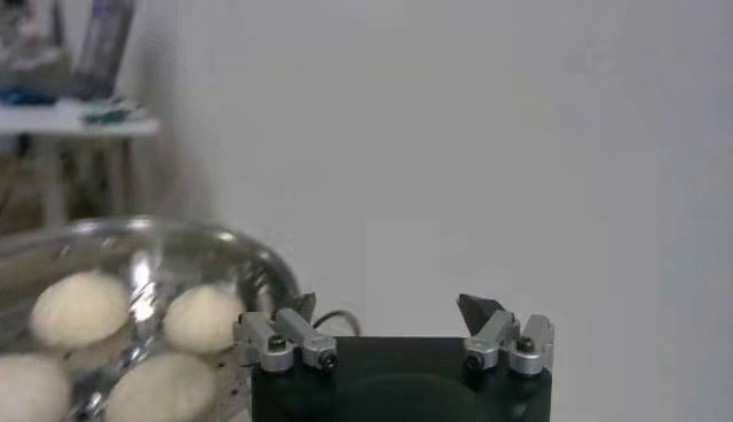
Which has the larger depth value, the spot at pixel <218, 185> or the spot at pixel <459, 76>?
Answer:
the spot at pixel <218, 185>
Which has the larger depth value, the spot at pixel <377, 210> or the spot at pixel <199, 193>?
Answer:
the spot at pixel <199, 193>
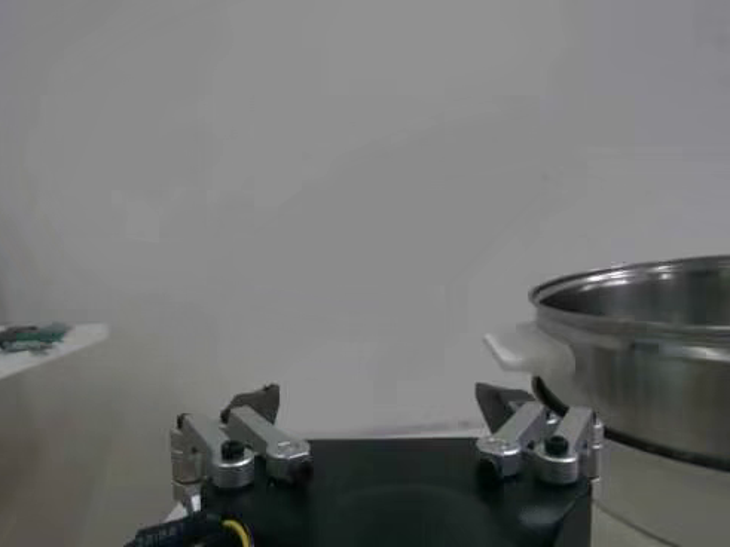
Which has the larger depth value, the spot at pixel <344, 385> or the spot at pixel <727, 418>?
Answer:
the spot at pixel <344, 385>
Which has the larger depth value, the spot at pixel <602, 235> or the spot at pixel <17, 366>?
Answer:
the spot at pixel <602, 235>
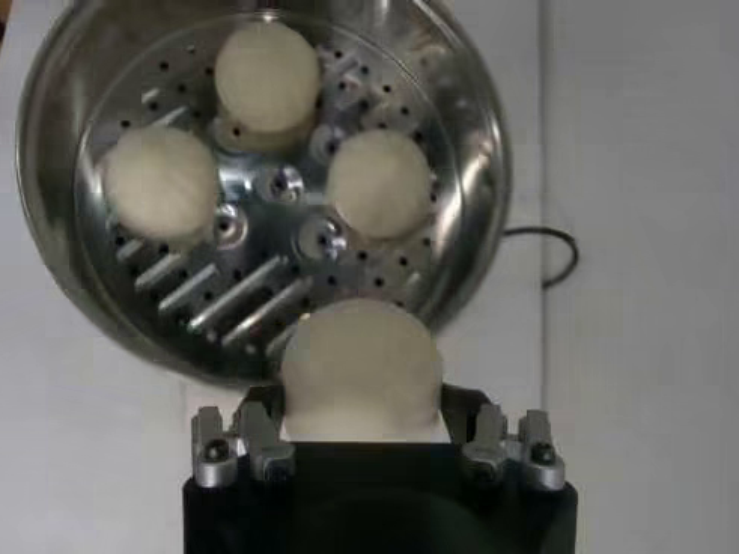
Which has the larger depth value, the spot at pixel <536, 321> or the spot at pixel <512, 449>?
Answer:
the spot at pixel <536, 321>
Which has the larger depth value, the spot at pixel <276, 467> or the spot at pixel <29, 97>?
Answer:
the spot at pixel <29, 97>
